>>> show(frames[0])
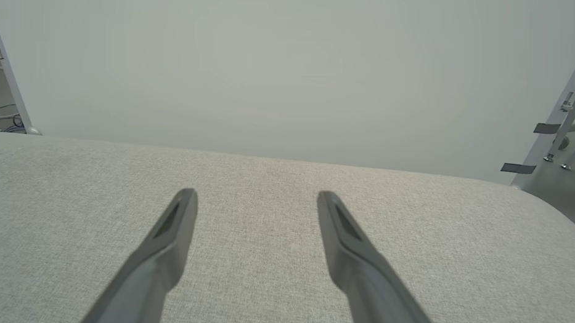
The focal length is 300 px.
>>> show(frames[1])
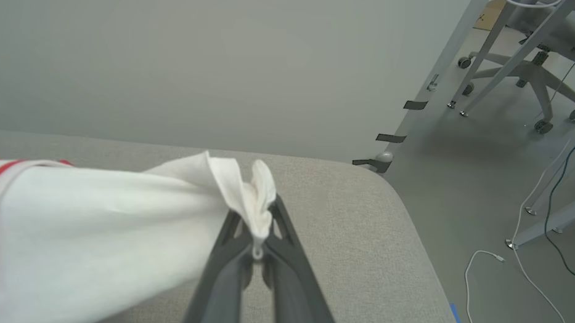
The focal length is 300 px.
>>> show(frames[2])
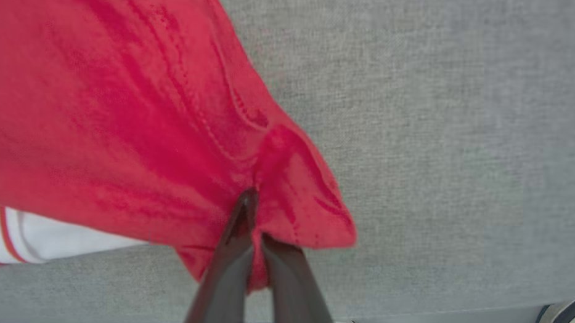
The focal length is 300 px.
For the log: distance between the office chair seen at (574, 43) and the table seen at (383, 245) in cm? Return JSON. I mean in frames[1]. {"answer_cm": 144.1}
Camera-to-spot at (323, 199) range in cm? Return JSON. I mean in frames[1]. {"answer_cm": 45.2}
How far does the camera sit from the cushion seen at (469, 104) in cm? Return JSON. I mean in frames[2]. {"answer_cm": 12.6}
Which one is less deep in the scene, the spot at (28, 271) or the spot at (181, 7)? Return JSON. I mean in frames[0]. {"answer": "spot at (28, 271)"}
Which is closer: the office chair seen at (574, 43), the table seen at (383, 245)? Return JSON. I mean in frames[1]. {"answer": "table"}
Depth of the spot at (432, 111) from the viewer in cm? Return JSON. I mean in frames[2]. {"answer_cm": 12.4}
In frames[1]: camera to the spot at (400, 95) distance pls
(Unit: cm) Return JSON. {"answer_cm": 65.9}
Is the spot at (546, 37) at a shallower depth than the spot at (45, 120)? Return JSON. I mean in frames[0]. {"answer": true}
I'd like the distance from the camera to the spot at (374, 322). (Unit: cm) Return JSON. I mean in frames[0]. {"answer_cm": 6.7}
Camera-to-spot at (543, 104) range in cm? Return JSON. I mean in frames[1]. {"answer_cm": 152.6}
